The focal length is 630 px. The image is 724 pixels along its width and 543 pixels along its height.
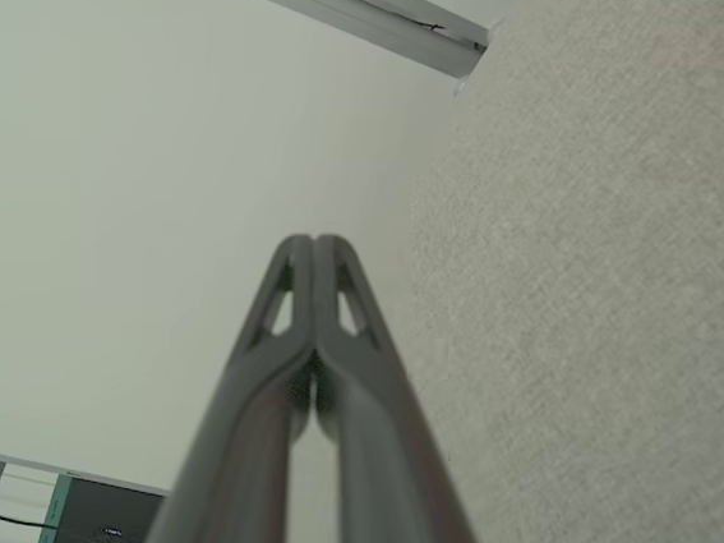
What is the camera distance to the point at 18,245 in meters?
0.822

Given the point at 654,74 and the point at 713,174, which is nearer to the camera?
the point at 713,174

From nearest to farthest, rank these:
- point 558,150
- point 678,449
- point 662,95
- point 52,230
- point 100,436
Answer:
point 678,449 < point 662,95 < point 558,150 < point 52,230 < point 100,436

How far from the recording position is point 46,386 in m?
1.009

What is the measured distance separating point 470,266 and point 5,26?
0.592m

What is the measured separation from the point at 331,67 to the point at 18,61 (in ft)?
1.136

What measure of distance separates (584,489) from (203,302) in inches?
30.75

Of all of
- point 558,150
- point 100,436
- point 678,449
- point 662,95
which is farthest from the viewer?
point 100,436

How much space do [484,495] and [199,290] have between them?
71.9 centimetres

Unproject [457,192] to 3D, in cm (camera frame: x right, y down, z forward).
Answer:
(5.2, -4.4, 34.6)

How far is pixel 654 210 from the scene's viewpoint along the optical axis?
0.680 ft

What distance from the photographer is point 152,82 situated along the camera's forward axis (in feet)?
2.235

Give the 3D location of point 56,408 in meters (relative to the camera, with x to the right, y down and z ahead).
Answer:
(-0.508, 0.227, 1.030)

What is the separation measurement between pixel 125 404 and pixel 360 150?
1.992ft

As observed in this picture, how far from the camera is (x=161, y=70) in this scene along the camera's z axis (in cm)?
67.3

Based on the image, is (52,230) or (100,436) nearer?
(52,230)

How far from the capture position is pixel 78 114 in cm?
69.8

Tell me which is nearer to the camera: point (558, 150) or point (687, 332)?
point (687, 332)

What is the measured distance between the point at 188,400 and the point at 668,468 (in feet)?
3.211

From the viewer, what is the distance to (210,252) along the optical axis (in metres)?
0.859

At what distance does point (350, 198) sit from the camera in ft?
2.660

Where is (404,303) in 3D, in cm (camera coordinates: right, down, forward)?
(2.3, 1.7, 36.3)

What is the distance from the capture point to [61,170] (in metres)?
0.746
